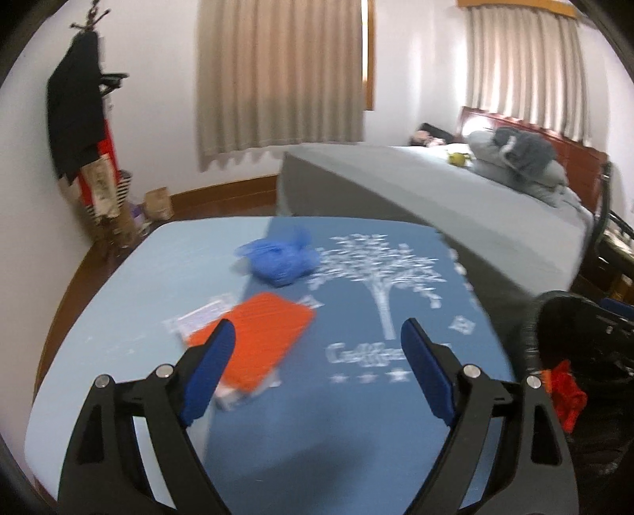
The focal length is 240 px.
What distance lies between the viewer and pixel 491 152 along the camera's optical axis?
3.826 feet

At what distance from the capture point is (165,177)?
1687mm

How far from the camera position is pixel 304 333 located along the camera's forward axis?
0.811 feet

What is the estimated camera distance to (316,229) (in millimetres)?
438

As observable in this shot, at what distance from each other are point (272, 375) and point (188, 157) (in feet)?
6.79

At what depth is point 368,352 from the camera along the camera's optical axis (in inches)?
8.91

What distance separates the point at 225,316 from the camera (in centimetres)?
21.0

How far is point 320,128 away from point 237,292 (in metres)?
2.12

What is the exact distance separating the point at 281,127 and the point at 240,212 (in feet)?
2.69

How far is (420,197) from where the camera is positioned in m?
0.76

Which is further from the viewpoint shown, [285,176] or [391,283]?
[285,176]

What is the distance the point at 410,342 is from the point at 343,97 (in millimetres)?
2412

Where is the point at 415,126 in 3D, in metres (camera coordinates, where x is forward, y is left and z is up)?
(2.561, -1.216, 1.687)

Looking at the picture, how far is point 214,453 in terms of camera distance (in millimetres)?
134

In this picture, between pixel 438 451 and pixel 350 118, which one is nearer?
pixel 438 451

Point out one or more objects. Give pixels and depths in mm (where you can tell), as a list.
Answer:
- dark garment [73,119]
- orange textured flat packet [262,341]: 193 mm
- crumpled blue plastic bag [283,260]: 299 mm
- clear plastic wrapper [202,317]
- grey-sheeted bed [455,198]: 777 mm
- white tree [380,285]: 312 mm

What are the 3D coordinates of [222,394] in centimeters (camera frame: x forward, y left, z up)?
(15.4, 7.3, -10.2)

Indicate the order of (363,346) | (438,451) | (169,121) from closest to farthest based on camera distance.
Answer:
(438,451)
(363,346)
(169,121)
